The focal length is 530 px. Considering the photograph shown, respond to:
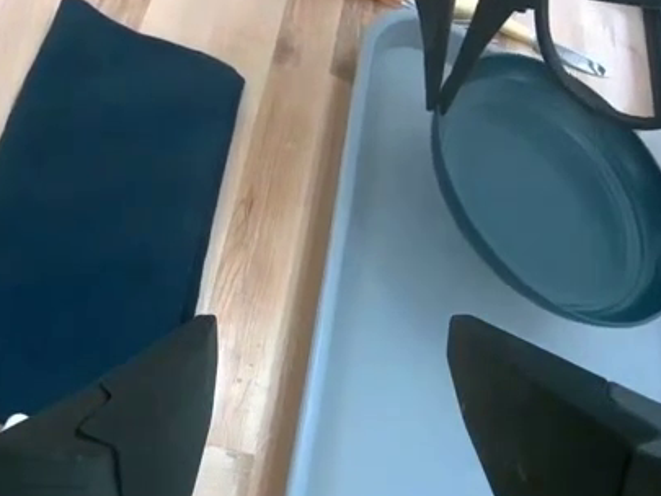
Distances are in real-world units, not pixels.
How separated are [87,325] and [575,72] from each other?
19.54 inches

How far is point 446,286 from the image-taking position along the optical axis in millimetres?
373

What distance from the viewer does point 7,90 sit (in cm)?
27.3

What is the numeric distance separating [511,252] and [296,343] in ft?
0.47

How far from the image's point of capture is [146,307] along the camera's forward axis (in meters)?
0.27

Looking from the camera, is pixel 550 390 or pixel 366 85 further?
pixel 366 85

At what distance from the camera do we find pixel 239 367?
11.38 inches

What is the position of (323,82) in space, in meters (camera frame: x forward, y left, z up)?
(0.378, 0.005, 0.119)

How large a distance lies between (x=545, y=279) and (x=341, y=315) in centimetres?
12.7

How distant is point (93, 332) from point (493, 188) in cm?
25.4

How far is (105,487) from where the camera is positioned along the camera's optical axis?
0.05m

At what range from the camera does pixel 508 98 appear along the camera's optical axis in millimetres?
379

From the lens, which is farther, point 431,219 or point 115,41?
point 431,219

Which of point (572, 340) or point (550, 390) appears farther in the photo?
point (572, 340)

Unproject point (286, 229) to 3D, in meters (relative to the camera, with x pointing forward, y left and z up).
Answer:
(0.329, 0.028, 0.012)

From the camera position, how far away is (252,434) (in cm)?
28.2

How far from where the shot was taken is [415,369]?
1.118 feet

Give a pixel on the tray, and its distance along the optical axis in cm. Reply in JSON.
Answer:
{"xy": [330, 420], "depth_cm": 30.2}
